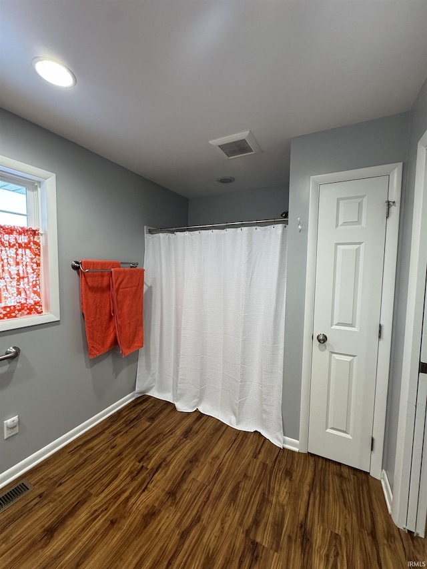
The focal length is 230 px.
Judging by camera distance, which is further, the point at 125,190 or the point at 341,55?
the point at 125,190

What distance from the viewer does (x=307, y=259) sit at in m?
1.65

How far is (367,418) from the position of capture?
5.14 feet

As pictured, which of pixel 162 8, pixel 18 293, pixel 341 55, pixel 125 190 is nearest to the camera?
pixel 162 8

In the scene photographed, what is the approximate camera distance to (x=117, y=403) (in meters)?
2.26

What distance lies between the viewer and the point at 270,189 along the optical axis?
2.77m

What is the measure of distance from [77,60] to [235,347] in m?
2.08

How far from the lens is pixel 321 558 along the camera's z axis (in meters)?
1.11

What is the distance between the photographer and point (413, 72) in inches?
43.7

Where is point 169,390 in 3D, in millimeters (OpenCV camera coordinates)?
(-473, 1131, 2461)

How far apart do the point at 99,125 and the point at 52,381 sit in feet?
6.10

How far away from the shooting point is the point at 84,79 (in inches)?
46.4

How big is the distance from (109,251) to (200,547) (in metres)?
2.09

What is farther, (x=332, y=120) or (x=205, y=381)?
(x=205, y=381)

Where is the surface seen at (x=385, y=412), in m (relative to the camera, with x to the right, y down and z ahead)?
(1.11, 0.83, 1.50)

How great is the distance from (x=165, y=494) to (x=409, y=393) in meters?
1.53

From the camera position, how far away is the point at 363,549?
1144mm

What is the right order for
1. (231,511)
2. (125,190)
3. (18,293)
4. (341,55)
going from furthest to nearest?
(125,190) → (18,293) → (231,511) → (341,55)

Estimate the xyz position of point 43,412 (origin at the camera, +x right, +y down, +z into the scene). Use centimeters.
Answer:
(-124, 93, 168)

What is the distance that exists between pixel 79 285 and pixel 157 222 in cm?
115

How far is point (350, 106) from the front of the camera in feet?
4.43

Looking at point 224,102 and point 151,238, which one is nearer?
point 224,102

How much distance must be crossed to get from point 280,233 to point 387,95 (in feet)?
3.13
